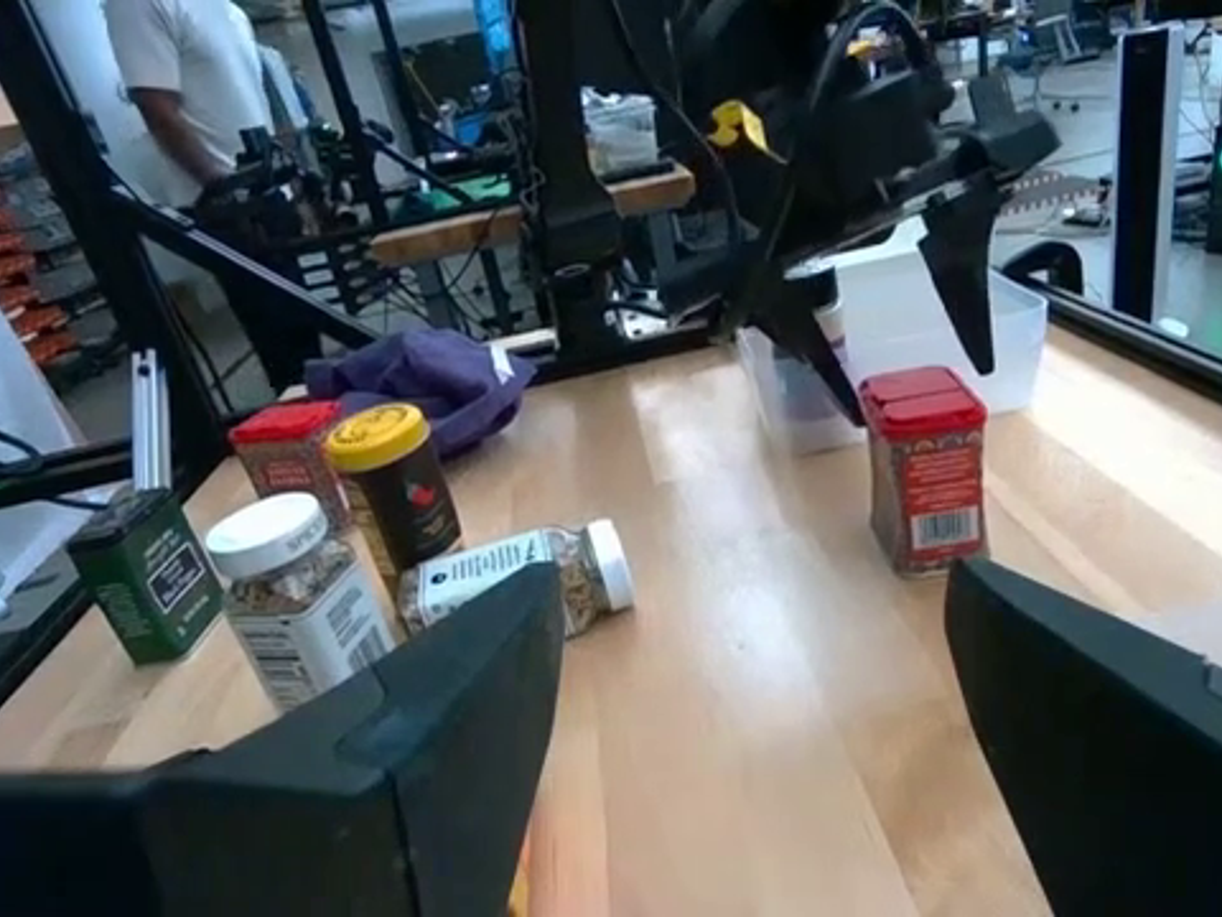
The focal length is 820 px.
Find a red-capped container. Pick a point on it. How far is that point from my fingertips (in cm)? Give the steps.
Where the fingertips would meet: pixel (757, 591), depth ≈ 10.9 cm
Red-capped container: pixel (922, 408), depth ≈ 37.8 cm
Forward = object depth - fingertip depth = 37.8 - 10.9 = 26.9 cm
Right of the fingertips ≈ 10.2 cm
Down from the fingertips ≈ -3.8 cm
Total distance = √(forward² + right² + down²) = √(26.9² + 10.2² + (-3.8)²) = 29.0 cm
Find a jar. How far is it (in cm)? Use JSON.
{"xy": [306, 607], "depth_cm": 33.6}
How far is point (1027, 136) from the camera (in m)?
0.351
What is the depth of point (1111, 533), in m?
0.403
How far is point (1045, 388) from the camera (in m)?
0.557
